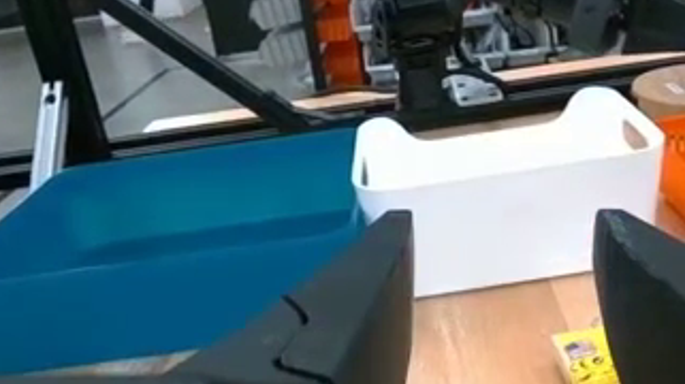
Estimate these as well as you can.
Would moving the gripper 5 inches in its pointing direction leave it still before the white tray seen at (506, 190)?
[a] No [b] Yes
b
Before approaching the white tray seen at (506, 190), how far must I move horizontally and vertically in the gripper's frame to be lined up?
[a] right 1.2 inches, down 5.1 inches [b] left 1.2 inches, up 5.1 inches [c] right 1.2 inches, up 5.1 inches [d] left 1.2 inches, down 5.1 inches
a
